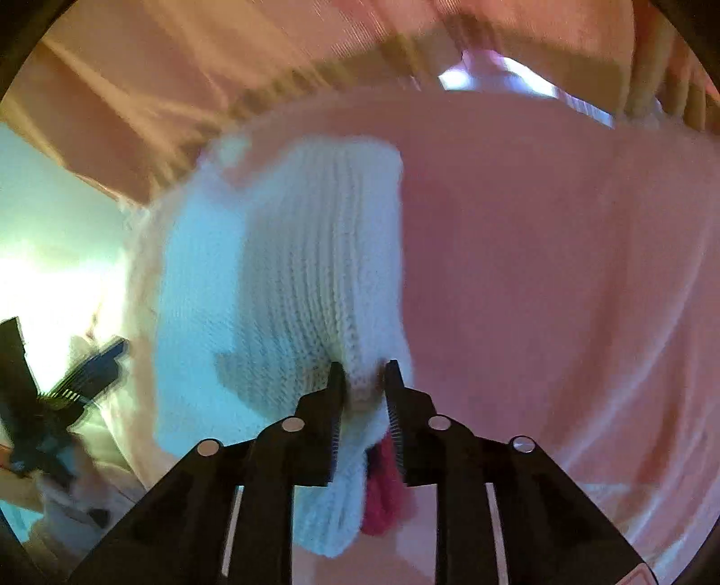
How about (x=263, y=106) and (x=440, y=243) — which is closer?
(x=440, y=243)

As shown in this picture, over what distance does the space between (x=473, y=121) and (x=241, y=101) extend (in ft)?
1.084

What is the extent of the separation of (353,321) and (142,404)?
39.8 cm

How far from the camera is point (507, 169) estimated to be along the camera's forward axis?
0.205m

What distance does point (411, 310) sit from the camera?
0.201 meters

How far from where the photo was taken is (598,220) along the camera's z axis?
0.535 ft

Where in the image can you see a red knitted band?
(383,495)

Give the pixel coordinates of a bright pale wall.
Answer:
[50,212]

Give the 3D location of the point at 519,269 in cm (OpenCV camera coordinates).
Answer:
(11.2, -2.3, 17.9)

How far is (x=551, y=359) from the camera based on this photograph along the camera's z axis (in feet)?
0.507

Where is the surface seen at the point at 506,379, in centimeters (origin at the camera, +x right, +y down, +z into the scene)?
(9.3, 5.1, 16.2)

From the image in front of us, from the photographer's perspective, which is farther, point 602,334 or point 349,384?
point 602,334

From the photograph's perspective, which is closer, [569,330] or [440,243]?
[569,330]

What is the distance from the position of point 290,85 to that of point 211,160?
0.211 meters

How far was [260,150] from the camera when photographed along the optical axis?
34.8cm

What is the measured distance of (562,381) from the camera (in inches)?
5.80

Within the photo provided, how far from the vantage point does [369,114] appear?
0.286 m

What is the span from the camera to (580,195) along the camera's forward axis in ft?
0.571

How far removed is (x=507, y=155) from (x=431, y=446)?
0.823 feet
